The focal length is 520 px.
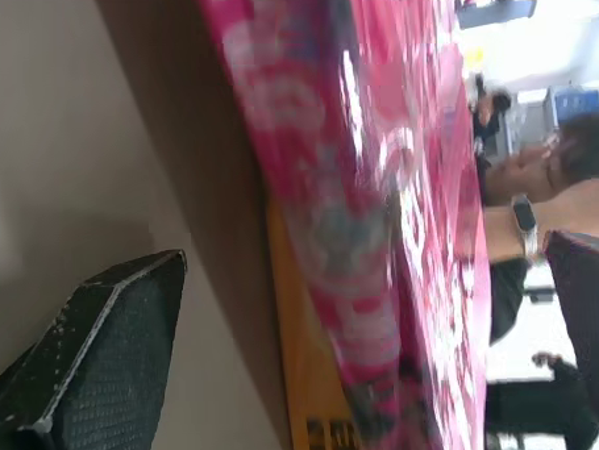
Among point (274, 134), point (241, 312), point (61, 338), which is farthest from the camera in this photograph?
point (241, 312)

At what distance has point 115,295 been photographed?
0.072 meters

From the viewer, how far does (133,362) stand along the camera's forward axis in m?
0.073

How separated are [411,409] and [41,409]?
73 millimetres

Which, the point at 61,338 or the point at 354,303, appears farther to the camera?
the point at 354,303

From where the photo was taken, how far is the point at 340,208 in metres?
0.086

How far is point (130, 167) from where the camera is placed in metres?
0.102

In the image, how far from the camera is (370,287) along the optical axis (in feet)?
0.300

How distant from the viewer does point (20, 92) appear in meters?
0.081

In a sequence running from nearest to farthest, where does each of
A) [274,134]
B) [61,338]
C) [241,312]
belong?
[61,338], [274,134], [241,312]

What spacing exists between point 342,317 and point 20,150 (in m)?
0.060

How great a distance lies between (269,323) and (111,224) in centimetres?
7.5

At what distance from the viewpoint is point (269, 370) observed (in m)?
0.156

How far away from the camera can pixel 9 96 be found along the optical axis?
79 millimetres

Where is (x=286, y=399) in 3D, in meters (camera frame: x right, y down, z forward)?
(-0.004, 0.056, 0.167)

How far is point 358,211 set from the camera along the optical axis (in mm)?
86

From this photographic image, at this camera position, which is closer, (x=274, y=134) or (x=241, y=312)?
(x=274, y=134)

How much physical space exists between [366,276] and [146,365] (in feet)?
0.126

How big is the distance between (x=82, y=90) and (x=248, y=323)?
0.077m

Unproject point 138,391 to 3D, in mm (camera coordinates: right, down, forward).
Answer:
(-23, 24, 75)

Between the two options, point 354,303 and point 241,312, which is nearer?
point 354,303

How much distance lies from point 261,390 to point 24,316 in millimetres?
87

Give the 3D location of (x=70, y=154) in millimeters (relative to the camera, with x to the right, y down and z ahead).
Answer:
(-38, -12, 88)
